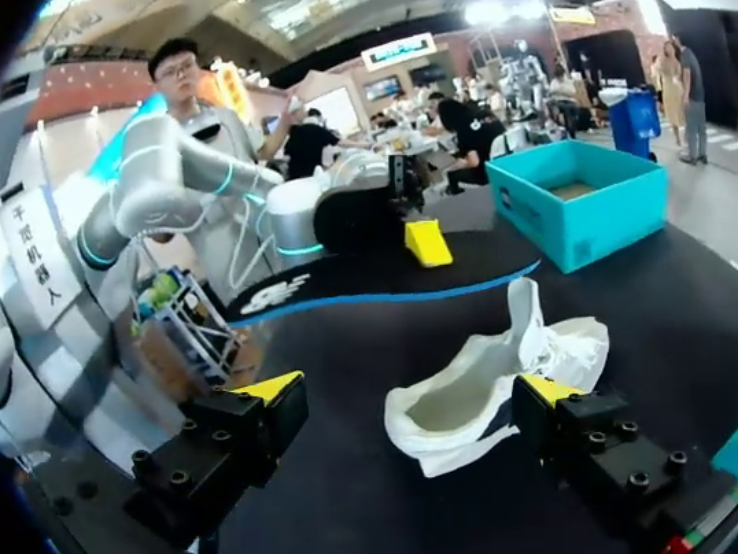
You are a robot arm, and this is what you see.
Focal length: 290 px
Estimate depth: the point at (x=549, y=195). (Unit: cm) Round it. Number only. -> 39
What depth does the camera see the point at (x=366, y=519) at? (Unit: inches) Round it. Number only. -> 10
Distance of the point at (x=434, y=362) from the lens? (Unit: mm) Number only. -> 418
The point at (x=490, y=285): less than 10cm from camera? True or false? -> false
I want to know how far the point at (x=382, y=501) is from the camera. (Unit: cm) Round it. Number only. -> 27
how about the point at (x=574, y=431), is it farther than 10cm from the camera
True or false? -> false
